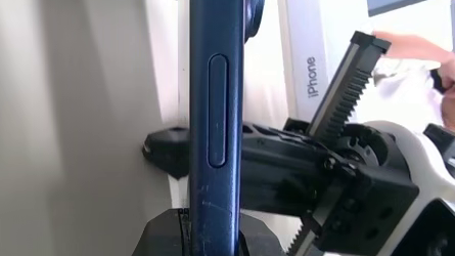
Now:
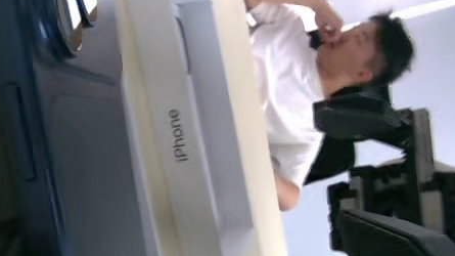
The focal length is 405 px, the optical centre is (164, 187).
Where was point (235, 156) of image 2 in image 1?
hidden
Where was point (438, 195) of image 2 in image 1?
out of view
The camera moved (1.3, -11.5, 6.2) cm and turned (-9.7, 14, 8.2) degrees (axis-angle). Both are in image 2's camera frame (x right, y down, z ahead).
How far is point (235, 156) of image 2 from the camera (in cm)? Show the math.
In image 1: hidden, so can't triangulate
Depth by eye: about 32.2 cm
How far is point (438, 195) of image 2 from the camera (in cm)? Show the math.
In image 1: out of view, so can't triangulate
Depth by eye: about 18.5 cm
